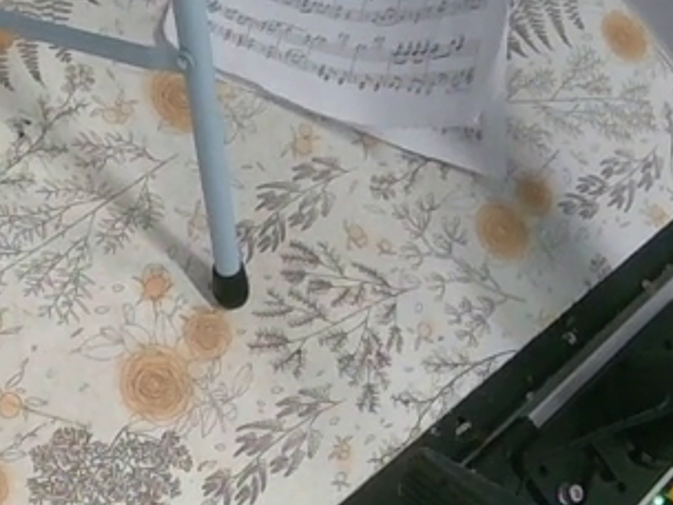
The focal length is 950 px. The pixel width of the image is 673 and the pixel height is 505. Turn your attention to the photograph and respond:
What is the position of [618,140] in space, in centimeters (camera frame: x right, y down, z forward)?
(18.8, -7.5, 72.1)

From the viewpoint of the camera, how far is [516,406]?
59.4 centimetres

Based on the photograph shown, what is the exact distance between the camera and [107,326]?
0.478 metres

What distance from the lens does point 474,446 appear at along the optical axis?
0.570 metres

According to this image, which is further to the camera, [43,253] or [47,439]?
[43,253]

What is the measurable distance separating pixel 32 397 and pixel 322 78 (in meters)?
0.275

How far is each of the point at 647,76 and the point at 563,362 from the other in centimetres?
25.0

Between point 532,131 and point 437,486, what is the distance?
0.570 meters

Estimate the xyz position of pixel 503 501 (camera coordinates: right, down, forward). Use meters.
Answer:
(0.020, 0.030, 0.120)

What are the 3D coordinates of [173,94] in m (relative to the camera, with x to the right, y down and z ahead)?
(-0.095, -0.091, 0.550)

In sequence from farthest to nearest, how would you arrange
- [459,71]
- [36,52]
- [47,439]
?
[459,71]
[36,52]
[47,439]

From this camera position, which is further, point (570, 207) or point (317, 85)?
point (570, 207)

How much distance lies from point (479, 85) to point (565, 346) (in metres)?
0.178

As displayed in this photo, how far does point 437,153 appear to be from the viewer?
2.070ft

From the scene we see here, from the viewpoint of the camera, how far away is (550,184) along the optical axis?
0.672 metres

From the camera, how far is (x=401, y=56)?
0.644m

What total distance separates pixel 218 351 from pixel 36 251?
110mm

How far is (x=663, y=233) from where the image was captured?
28.01 inches

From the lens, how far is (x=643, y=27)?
776mm

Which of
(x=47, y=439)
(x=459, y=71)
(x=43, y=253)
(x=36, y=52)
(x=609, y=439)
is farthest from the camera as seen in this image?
(x=459, y=71)

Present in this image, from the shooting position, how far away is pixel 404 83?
63.7 cm

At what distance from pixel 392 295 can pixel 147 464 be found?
0.186 meters

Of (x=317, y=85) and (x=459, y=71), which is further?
(x=459, y=71)
